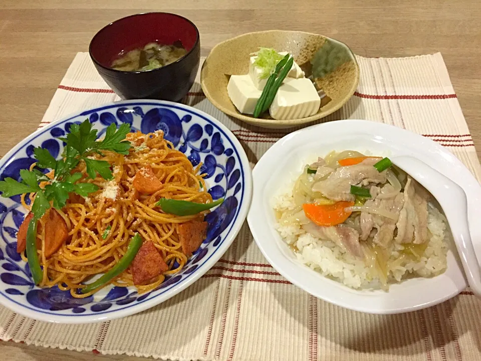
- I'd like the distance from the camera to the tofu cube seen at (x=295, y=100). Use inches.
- 15.9 inches
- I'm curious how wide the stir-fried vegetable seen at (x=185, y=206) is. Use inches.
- 0.5 inches
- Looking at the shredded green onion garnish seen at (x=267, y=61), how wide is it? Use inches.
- 1.3 inches
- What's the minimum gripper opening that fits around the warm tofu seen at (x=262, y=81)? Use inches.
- 2.2 inches
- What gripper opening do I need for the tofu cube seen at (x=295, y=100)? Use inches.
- 2.1 inches
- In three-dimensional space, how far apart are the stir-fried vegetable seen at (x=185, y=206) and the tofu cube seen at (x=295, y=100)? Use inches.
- 6.2 inches
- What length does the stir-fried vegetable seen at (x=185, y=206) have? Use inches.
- 2.2 inches
